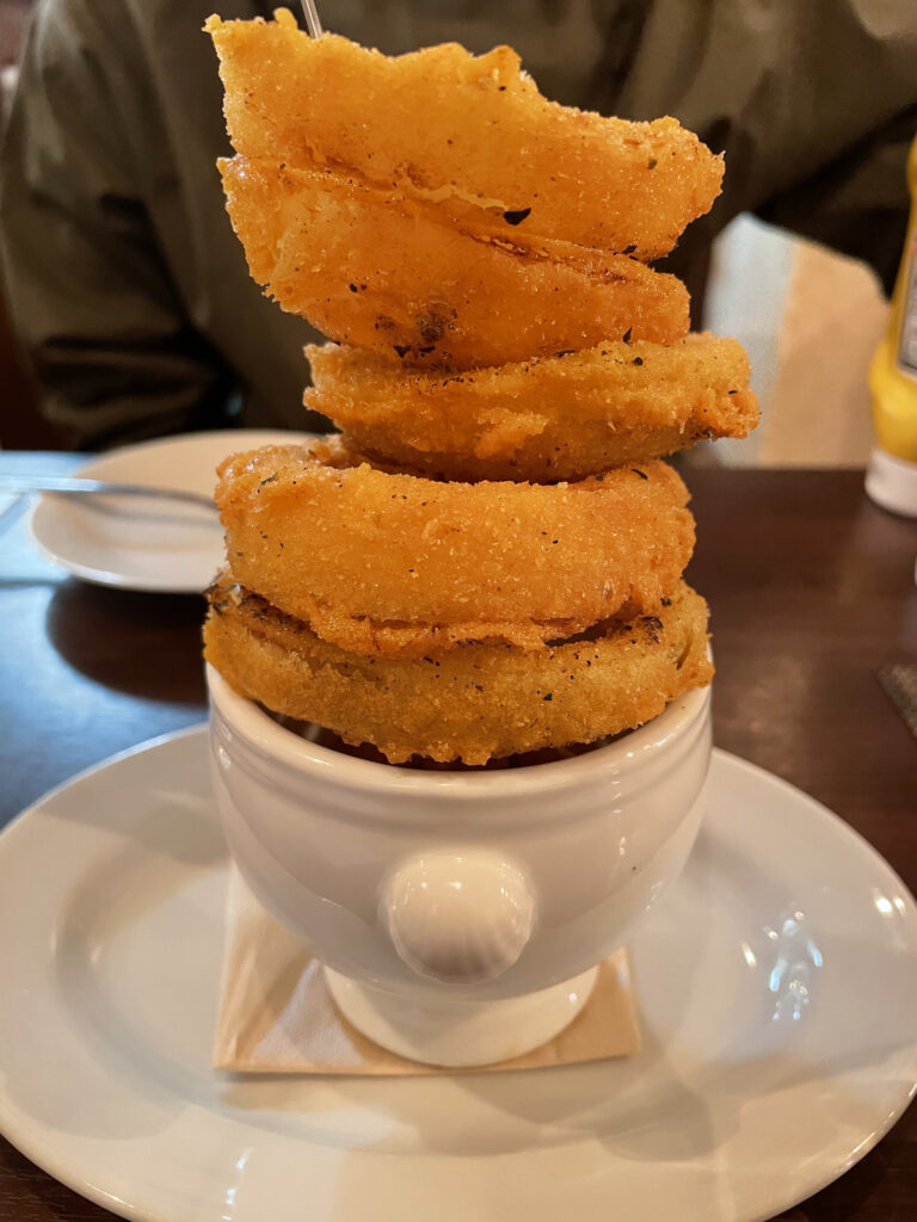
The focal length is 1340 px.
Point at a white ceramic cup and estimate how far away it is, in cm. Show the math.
Position in the image: (457, 869)
Edge pixels: (238, 862), (677, 872)
Size in the image = √((677 − 238)² + (872 − 862)²) = 439 px
Real size ≈ 8.9 cm
Distance from the camera = focal length × real size ÷ size in the image = 1340 × 8.9 ÷ 439 = 27.2 cm
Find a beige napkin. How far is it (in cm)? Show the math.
Position in the image: (327, 1044)
Edge pixels: (221, 997), (635, 1036)
Size in the image = √((635 − 221)² + (1036 − 997)²) = 416 px
Real size ≈ 9.7 cm
Distance from the camera = focal length × real size ÷ size in the image = 1340 × 9.7 ÷ 416 = 31.2 cm
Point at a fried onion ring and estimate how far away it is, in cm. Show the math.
Position in the image: (461, 135)
Edge pixels: (222, 68), (711, 204)
Size in the image = √((711 − 222)² + (204 − 68)²) = 508 px
Real size ≈ 9.8 cm
Distance from the camera = focal length × real size ÷ size in the image = 1340 × 9.8 ÷ 508 = 25.9 cm
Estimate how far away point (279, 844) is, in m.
0.276
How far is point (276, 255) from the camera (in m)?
0.271
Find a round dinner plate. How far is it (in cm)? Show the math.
Position in the image: (142, 522)
Edge pixels: (54, 561), (306, 434)
Size in the image = √((306 − 54)² + (561 − 434)²) = 282 px
Real size ≈ 12.1 cm
Distance from the camera = focal length × real size ÷ size in the image = 1340 × 12.1 ÷ 282 = 57.5 cm
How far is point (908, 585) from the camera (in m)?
0.532
